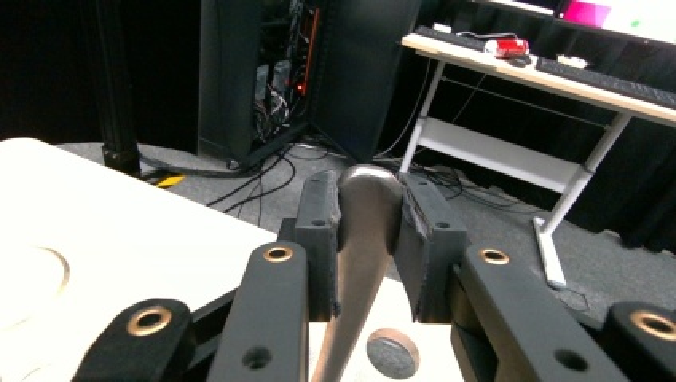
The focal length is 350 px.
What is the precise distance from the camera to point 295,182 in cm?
164.2

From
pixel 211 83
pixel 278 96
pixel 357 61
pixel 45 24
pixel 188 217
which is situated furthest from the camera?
pixel 278 96

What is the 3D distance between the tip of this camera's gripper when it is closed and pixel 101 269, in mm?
318

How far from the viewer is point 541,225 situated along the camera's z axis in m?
1.69

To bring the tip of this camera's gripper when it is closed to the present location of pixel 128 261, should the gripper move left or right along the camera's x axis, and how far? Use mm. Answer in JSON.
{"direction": "left", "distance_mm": 211}

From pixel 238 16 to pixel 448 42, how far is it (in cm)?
75.9

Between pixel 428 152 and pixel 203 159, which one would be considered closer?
pixel 203 159

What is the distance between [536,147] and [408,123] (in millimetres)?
627

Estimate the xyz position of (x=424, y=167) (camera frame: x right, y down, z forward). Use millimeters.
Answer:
(511, -134, 2015)

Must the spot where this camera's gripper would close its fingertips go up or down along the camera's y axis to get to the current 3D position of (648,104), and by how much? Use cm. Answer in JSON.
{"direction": "up", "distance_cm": 26.8}

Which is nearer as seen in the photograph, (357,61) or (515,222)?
(357,61)

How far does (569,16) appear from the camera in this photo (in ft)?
4.13

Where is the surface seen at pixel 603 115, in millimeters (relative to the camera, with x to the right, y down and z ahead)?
(1140, -324, 1469)

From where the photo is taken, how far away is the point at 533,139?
65.55 inches

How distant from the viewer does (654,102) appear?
1046 mm

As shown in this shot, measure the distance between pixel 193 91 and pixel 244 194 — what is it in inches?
18.01

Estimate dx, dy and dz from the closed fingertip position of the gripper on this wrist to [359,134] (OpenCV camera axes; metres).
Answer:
(0.097, -0.273, 1.523)

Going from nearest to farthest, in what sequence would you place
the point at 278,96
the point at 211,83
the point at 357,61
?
the point at 211,83 < the point at 357,61 < the point at 278,96

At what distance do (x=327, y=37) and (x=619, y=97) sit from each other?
1233 mm

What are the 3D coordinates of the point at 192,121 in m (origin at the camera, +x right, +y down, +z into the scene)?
(-0.573, -0.274, 1.365)

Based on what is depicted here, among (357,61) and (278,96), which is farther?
(278,96)

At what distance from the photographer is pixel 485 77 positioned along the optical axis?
5.312ft

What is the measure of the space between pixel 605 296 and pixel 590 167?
0.54 meters

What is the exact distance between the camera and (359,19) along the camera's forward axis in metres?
1.51

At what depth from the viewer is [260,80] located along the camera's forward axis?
1549 millimetres

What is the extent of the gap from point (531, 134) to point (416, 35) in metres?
0.82

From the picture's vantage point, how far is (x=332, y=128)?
1.83 meters
